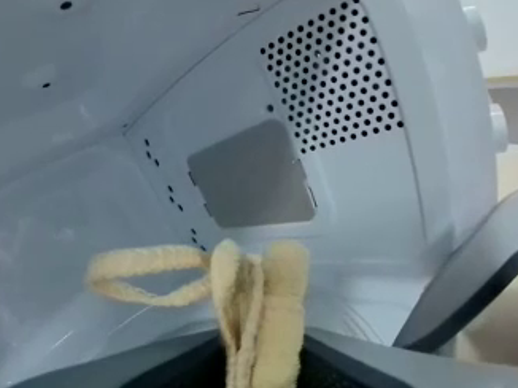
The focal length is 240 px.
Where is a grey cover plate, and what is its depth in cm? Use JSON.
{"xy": [251, 174], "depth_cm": 16.3}
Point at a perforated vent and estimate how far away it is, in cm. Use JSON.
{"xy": [329, 72], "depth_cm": 10.4}
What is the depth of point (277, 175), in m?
0.151
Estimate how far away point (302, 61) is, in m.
0.108
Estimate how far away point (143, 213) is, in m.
0.250
